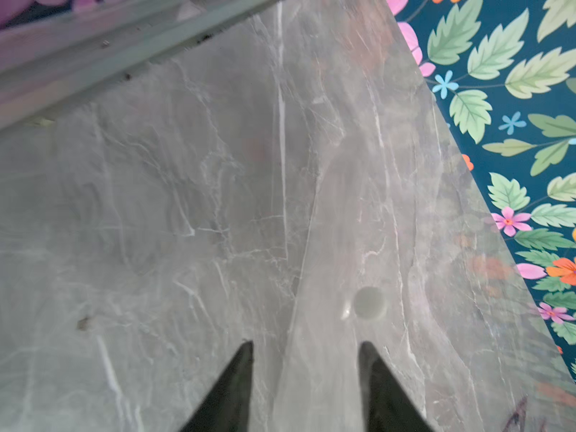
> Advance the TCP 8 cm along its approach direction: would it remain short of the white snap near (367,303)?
Yes.
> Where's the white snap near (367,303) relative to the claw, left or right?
I'd say right.
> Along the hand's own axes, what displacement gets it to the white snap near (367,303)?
Move 5.4 cm right, 8.5 cm down and 10.9 cm forward.
